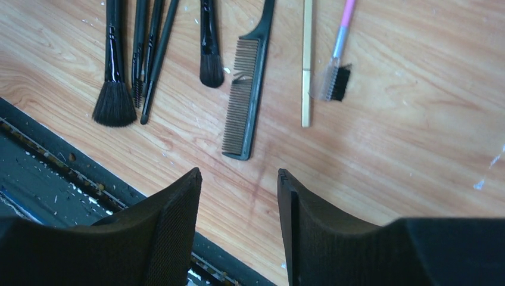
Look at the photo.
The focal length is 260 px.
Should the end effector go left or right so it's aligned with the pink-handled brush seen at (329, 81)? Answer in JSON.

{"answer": "right"}

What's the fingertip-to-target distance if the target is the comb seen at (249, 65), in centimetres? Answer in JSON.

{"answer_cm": 8.9}

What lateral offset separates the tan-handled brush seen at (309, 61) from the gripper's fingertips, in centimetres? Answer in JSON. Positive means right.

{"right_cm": 4.7}

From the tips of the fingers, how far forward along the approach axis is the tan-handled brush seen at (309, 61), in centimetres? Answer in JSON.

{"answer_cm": 7.6}

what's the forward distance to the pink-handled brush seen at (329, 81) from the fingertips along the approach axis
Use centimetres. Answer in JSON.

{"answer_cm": 6.4}

